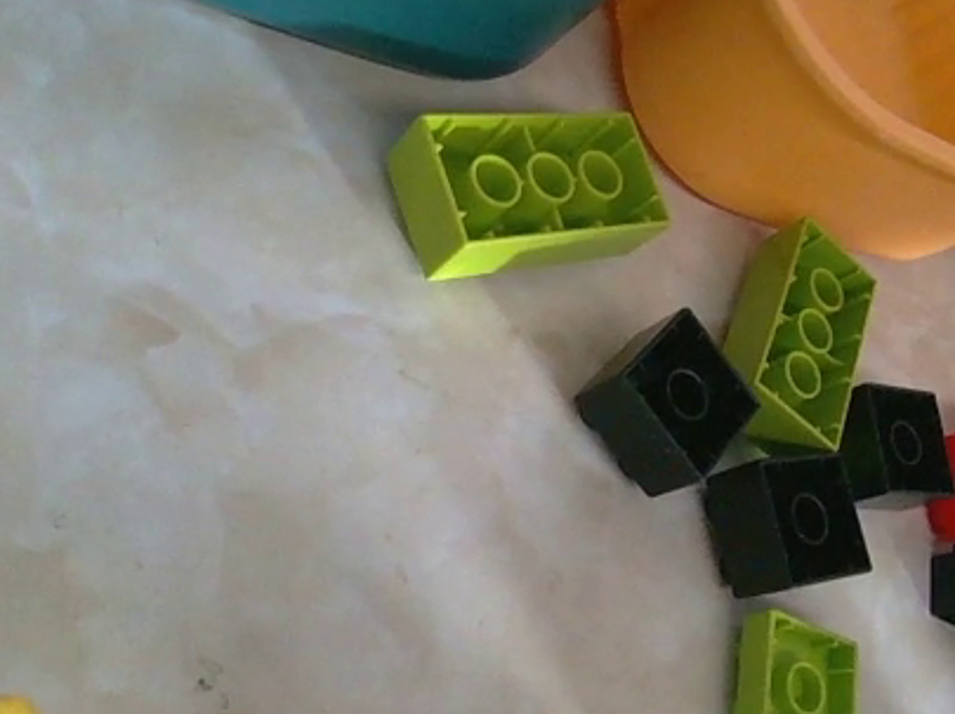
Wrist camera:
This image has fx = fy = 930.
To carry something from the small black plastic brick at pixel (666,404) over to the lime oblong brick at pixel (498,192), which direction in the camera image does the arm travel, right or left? left
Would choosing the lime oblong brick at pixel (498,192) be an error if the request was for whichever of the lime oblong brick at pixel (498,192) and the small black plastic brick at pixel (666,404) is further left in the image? no
